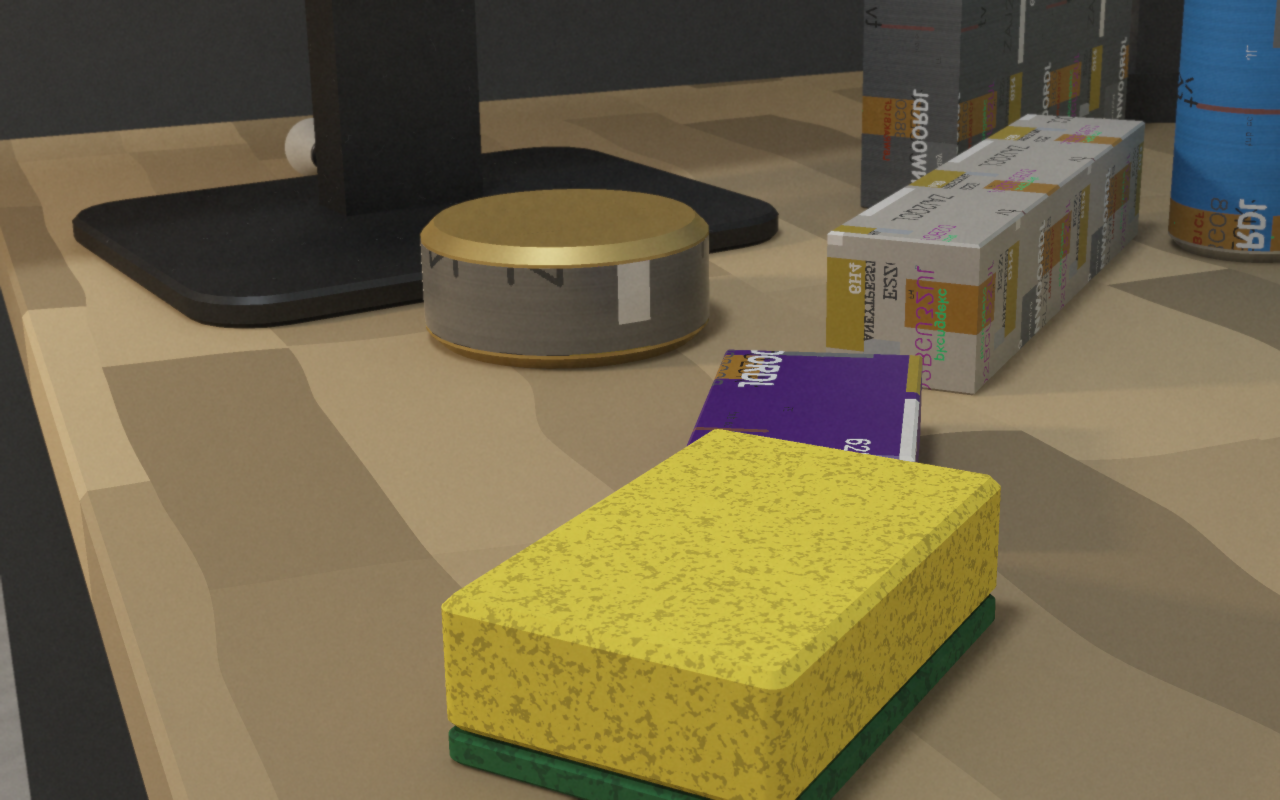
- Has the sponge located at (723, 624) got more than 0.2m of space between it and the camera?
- Yep.
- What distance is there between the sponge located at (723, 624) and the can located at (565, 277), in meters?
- ~0.232m.
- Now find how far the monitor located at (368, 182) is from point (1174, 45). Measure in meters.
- ~0.402m.
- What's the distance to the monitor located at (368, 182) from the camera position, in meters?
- ~0.673m.
